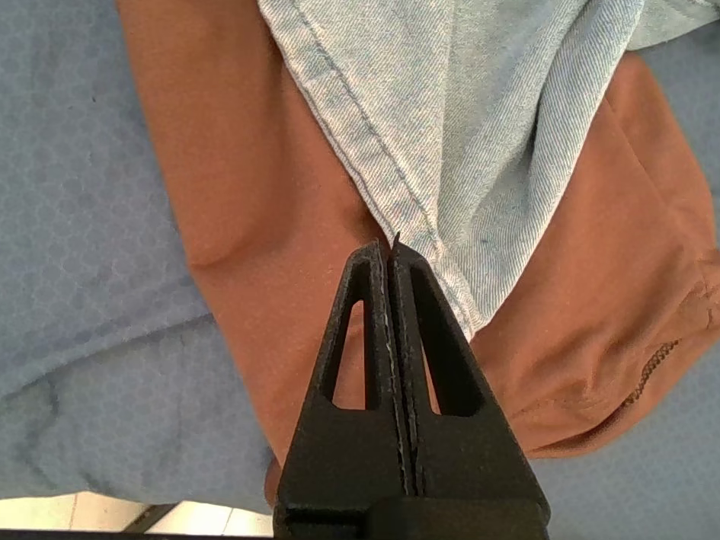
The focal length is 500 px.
Do you think the brown cloth seen at x=249, y=186 or the spot at x=436, y=254 is closer to the camera?
Answer: The spot at x=436, y=254
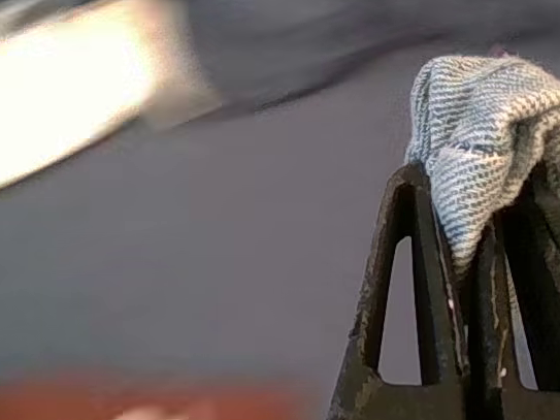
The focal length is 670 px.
Do you think the spot at x=369, y=189 or the spot at x=161, y=52 is closer to the camera?
Answer: The spot at x=369, y=189
